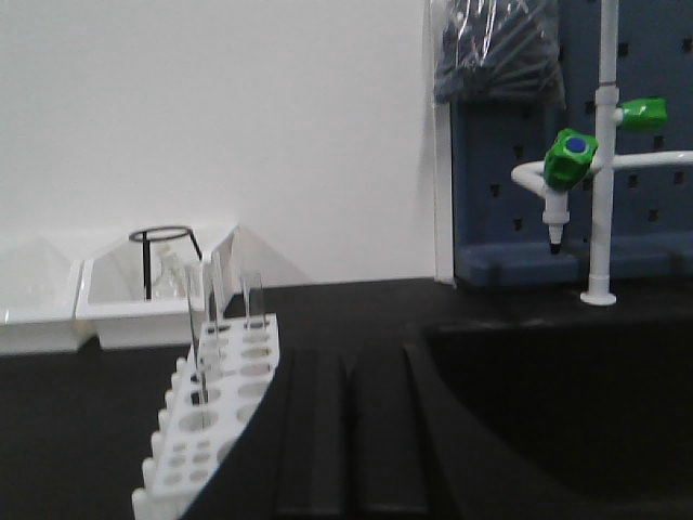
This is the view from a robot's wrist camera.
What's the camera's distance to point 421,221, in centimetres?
85.2 centimetres.
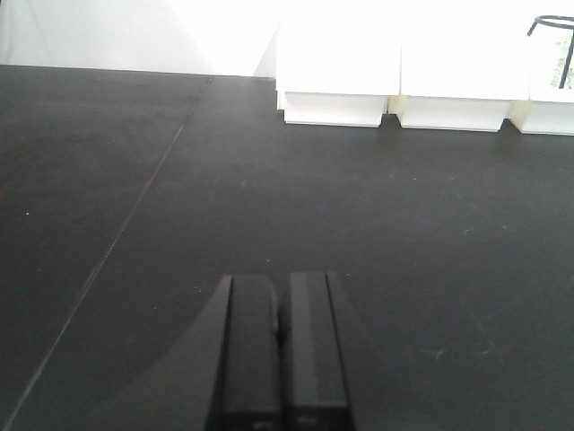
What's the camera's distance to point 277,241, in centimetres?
38.0 centimetres.
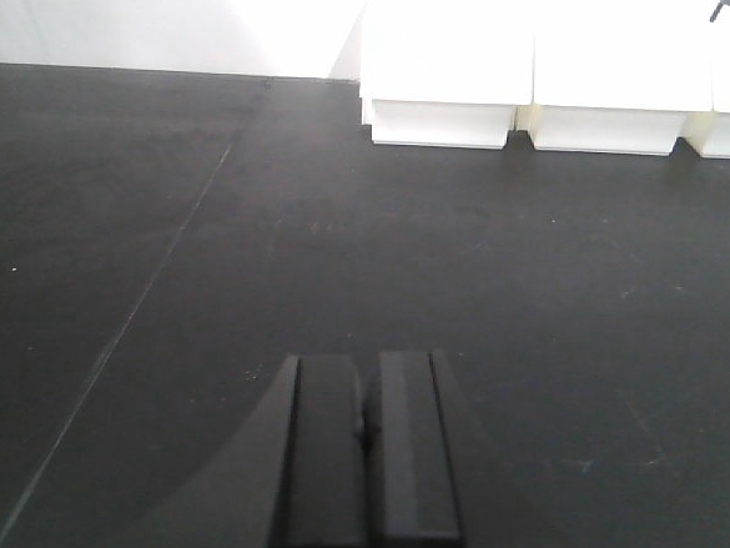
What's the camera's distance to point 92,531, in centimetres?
25.6 centimetres.
